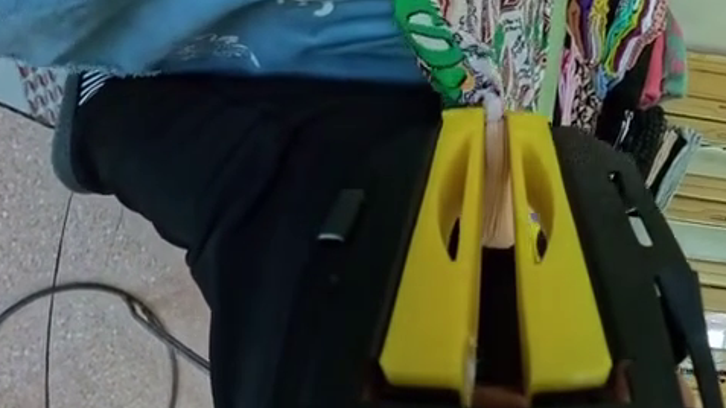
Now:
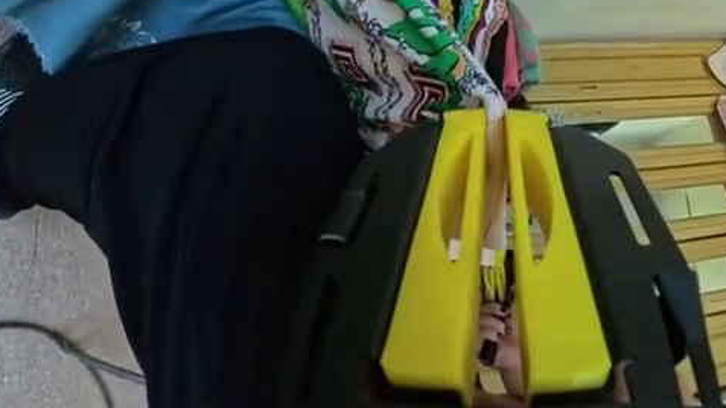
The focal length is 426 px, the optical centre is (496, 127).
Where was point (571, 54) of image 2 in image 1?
[718, 68]
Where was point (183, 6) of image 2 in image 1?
[285, 32]
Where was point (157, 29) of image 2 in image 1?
[254, 50]
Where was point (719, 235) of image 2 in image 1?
out of view
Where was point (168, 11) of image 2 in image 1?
[266, 35]
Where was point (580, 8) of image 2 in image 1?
out of view
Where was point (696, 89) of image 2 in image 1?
out of view
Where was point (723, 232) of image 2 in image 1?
out of view
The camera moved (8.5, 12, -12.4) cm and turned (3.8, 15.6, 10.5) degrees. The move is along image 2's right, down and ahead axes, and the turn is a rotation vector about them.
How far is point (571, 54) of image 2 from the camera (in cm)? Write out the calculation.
Same point in image 1: (718, 68)
Lens distortion: too large to triangulate
Estimated depth ≈ 291.2 cm
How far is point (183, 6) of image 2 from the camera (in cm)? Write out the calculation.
Same point in image 1: (285, 32)
Lens distortion: too large to triangulate
Estimated depth ≈ 39.7 cm
